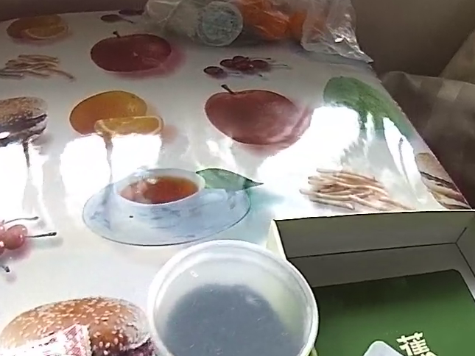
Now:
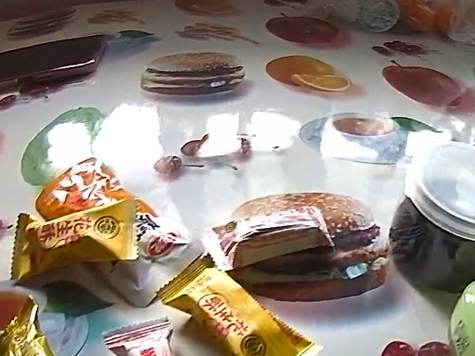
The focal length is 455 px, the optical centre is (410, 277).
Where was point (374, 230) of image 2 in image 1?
[147, 348]
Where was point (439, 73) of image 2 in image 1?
[279, 97]
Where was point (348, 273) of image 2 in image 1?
out of view
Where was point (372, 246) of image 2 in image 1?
out of view
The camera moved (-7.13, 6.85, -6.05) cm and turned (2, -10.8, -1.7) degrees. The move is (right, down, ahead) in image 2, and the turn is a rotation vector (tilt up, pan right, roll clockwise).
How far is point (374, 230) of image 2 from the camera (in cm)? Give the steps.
Same point in image 1: (147, 348)
Lens distortion: too large to triangulate
Depth ≈ 28.1 cm
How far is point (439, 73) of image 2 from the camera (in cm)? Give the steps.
Same point in image 1: (279, 97)
Lens distortion: too large to triangulate
Depth ≈ 45.2 cm
